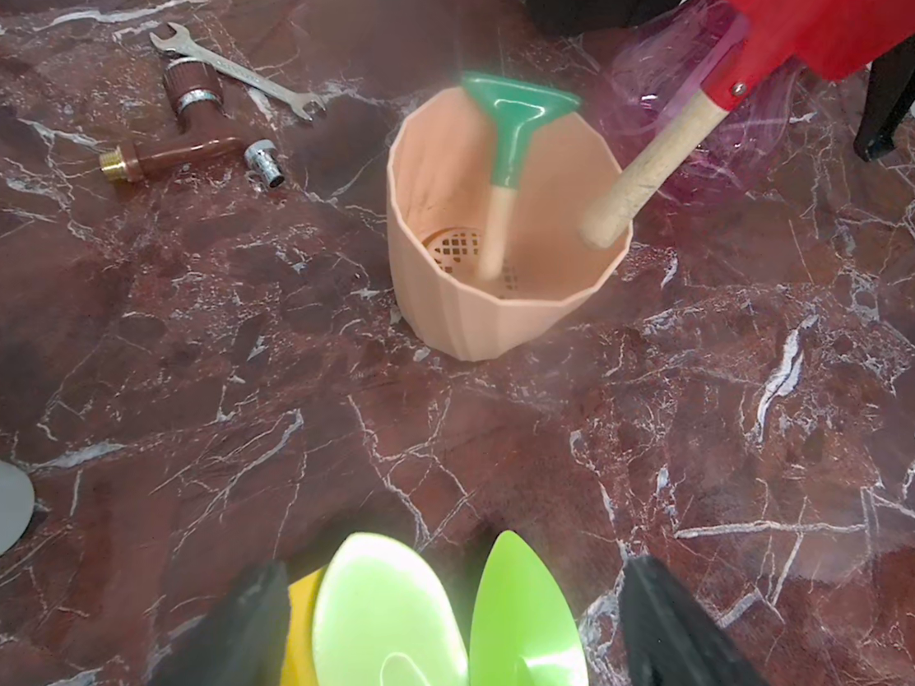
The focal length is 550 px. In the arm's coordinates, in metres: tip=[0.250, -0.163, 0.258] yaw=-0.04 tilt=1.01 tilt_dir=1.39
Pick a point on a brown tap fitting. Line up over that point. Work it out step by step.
Brown tap fitting: at (175, 153)
Going straight down, the gripper lands at: (355, 602)
Offset right in the picture ≈ -0.146 m
Offset up in the picture ≈ 0.255 m
Picture right, in the arm's axes = (cos(yaw), sin(yaw)) = (cos(-0.04), sin(-0.04)) = (0.999, -0.040)
Picture up, in the arm's axes = (-sin(yaw), cos(yaw)) = (0.040, 0.999)
Move = offset right * picture right + offset up * picture up = -0.146 * (0.999, -0.040) + 0.255 * (0.040, 0.999) = (-0.136, 0.261) m
Target = tip + move = (0.250, -0.163) + (-0.136, 0.261) = (0.114, 0.098) m
Distance to move = sqrt((-0.136)^2 + 0.261^2) = 0.294 m
Lined up already (within 0.02 m)? 0.294 >= 0.02, so no
